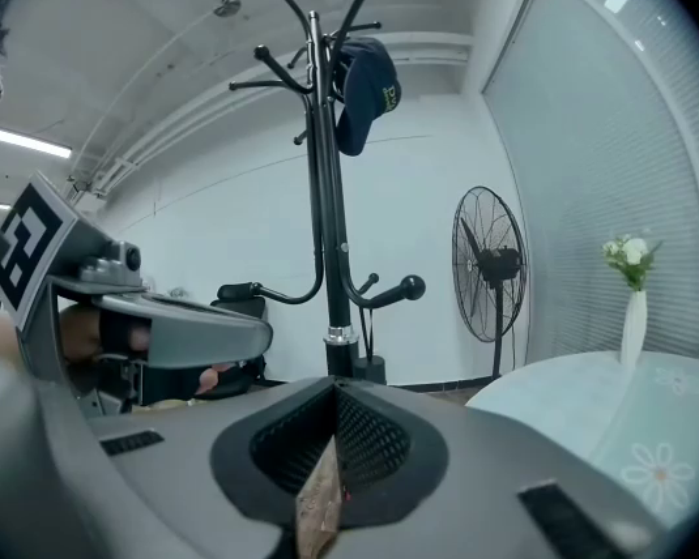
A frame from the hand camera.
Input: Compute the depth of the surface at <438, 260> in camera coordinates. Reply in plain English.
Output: From the viewpoint of this photo, the surface at <438, 260> is 146.5 centimetres away.
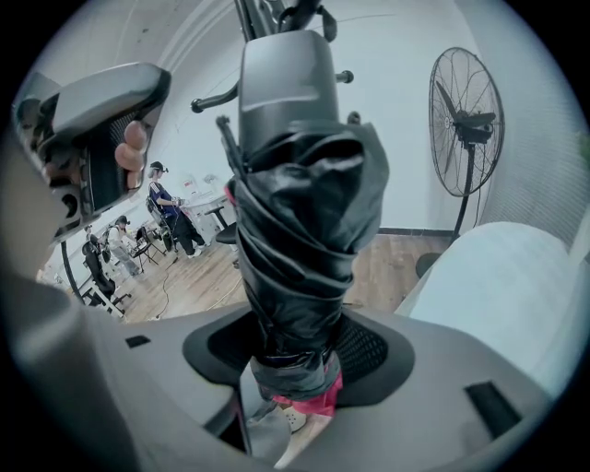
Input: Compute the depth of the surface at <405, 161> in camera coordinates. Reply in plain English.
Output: From the viewpoint of this photo, the surface at <405, 161> is 93.9 centimetres away.
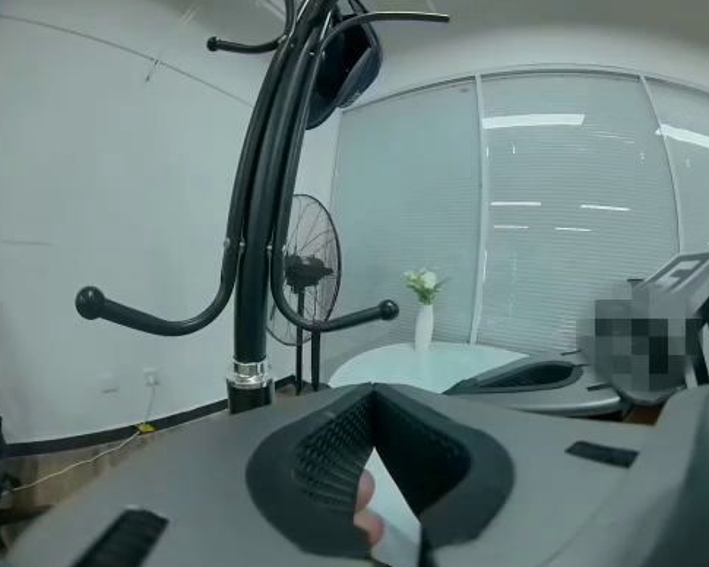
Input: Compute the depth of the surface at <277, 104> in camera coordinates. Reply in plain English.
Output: From the viewpoint of this photo, the surface at <277, 104> is 18.4 centimetres away.
